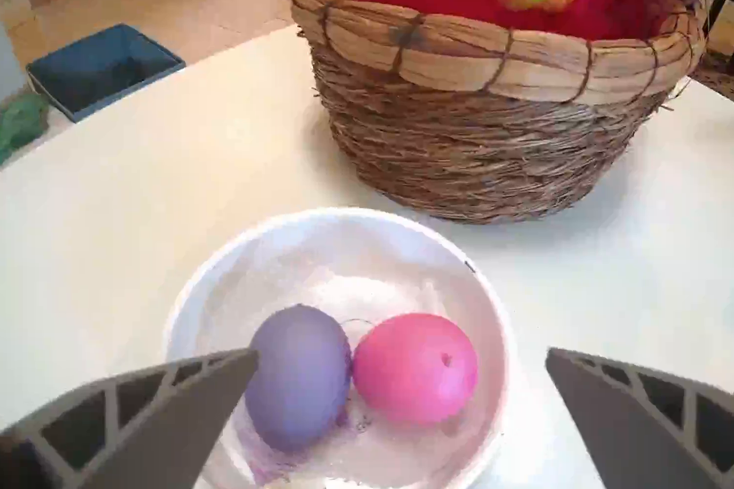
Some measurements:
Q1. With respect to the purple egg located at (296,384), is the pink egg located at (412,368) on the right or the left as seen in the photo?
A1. Right.

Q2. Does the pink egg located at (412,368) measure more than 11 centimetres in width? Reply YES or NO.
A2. NO.

